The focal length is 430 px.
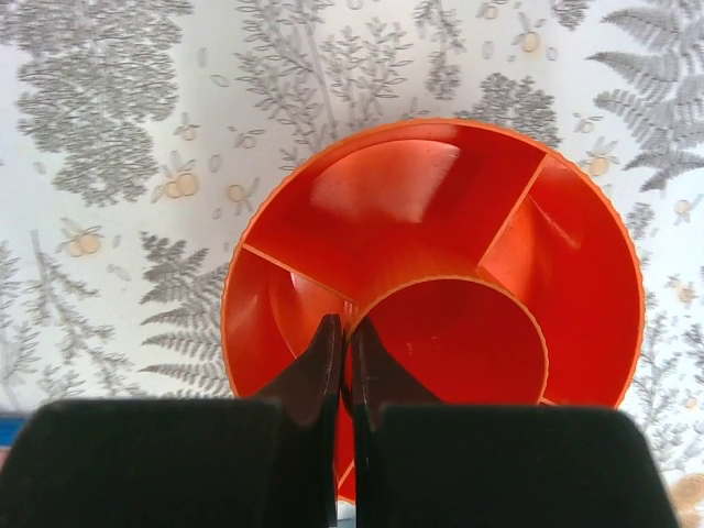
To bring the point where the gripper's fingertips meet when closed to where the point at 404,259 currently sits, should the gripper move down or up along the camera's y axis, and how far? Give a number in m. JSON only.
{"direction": "up", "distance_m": 0.022}

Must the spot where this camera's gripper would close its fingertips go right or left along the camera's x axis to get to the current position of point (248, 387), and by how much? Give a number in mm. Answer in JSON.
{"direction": "left", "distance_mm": 38}

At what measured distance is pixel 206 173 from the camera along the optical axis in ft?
0.71

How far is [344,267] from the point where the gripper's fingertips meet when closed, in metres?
0.03

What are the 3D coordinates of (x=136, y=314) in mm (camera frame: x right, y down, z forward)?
(-119, 25, 236)

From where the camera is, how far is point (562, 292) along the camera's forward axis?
0.19 metres

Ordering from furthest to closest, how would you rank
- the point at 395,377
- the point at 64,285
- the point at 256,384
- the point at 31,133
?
the point at 64,285
the point at 31,133
the point at 256,384
the point at 395,377

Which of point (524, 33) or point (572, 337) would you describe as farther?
point (524, 33)

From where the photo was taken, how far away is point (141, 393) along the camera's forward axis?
0.25 m

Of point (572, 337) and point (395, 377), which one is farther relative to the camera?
point (572, 337)

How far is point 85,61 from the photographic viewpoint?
7.56 inches

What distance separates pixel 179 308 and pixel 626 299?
211mm

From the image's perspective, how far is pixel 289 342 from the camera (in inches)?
7.70

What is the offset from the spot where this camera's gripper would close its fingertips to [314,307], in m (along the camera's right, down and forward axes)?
(-0.015, -0.002, 0.041)

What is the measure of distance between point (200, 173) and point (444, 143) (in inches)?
4.81

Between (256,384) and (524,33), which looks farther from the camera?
(524,33)

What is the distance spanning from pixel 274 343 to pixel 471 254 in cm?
9.2

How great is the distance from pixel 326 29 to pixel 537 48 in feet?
0.35

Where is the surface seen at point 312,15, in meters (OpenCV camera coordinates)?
(-0.018, -0.117, 0.199)

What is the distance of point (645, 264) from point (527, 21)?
6.61 inches

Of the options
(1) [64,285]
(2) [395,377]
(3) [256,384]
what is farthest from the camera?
(1) [64,285]

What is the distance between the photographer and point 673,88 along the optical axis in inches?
9.29

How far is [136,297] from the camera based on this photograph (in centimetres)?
23.3

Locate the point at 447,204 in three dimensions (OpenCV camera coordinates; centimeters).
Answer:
(3.9, -2.6, 17.6)

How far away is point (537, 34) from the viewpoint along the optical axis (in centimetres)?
21.6

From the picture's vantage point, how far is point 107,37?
19.0 cm

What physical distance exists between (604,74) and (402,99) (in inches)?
4.38
